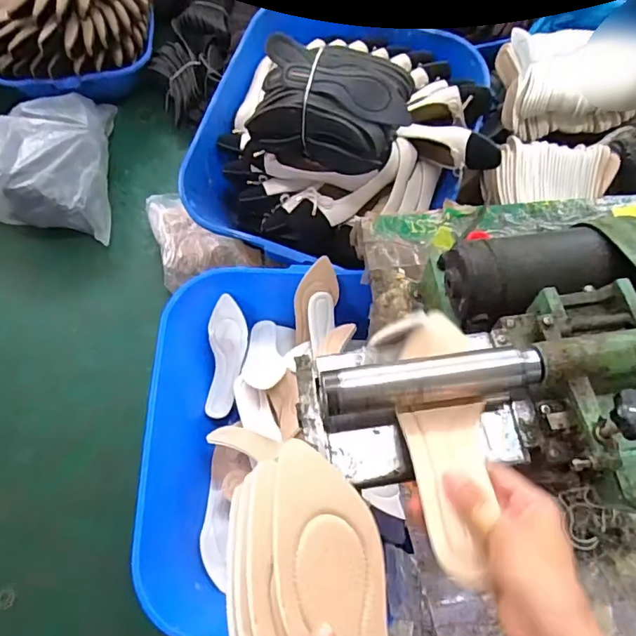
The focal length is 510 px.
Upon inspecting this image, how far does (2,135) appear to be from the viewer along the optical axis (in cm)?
141.3

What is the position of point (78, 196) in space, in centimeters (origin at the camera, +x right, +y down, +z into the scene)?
(-66.8, -34.0, 142.3)

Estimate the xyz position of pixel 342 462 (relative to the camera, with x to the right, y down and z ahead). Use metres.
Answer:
(0.020, 0.121, 0.428)

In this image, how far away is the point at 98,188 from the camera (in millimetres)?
1470

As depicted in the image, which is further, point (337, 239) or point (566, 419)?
point (337, 239)

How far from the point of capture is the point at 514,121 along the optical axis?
1.129 meters

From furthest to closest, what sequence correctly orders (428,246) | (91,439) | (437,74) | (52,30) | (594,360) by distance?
(52,30) > (91,439) > (437,74) > (428,246) > (594,360)

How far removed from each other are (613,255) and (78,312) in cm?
132.0

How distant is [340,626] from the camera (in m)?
0.297

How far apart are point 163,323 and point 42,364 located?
2.354 ft

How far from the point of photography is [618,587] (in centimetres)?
57.9

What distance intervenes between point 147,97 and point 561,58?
135.2 centimetres

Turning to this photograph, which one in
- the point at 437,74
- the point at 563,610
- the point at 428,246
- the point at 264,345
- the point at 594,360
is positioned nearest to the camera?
the point at 563,610

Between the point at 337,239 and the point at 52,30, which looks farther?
the point at 52,30

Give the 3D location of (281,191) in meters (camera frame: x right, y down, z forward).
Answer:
(-0.073, -0.251, 1.014)

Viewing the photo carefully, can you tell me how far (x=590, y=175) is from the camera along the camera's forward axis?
3.285 ft

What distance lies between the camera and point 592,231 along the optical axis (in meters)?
0.553

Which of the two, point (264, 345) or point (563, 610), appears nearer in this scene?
point (563, 610)

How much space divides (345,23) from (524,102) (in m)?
0.433

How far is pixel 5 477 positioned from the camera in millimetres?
1273

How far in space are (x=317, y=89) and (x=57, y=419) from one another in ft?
3.493

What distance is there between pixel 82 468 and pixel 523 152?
125.8cm

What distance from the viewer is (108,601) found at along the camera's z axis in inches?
44.92
